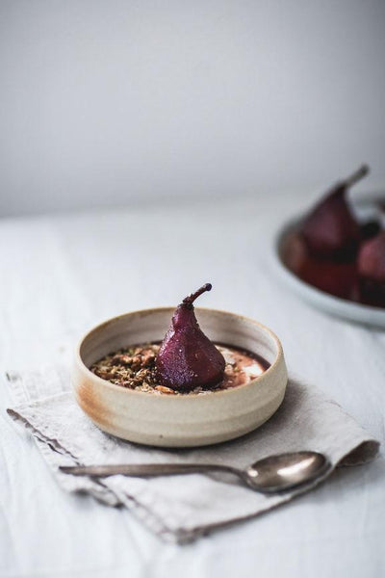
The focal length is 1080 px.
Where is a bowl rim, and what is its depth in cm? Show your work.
Position in the image: (191, 395)
Edge pixels: (75, 358), (283, 354)
Size in the image = sqrt((283 - 75)^2 + (358 - 354)^2) = 208 px
Real size: about 14.9 cm
Depth = focal length * real size / size in the image = 1080 * 14.9 / 208 = 77.4 cm
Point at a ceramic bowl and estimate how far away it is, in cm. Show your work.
Position in the image: (180, 407)
Edge pixels: (72, 382), (286, 382)
Size in the image = 286 - 72 = 214 px
Real size: about 14.6 cm
Depth = focal length * real size / size in the image = 1080 * 14.6 / 214 = 73.7 cm
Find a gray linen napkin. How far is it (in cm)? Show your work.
Position in the image: (177, 491)
Edge pixels: (10, 413), (373, 457)
Size in the image = sqrt((373 - 10)^2 + (457 - 413)^2) = 366 px
Real size: about 25.3 cm
Depth = focal length * real size / size in the image = 1080 * 25.3 / 366 = 74.7 cm
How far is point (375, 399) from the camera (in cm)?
85.5
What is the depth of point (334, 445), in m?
0.739
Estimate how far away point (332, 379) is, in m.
0.891
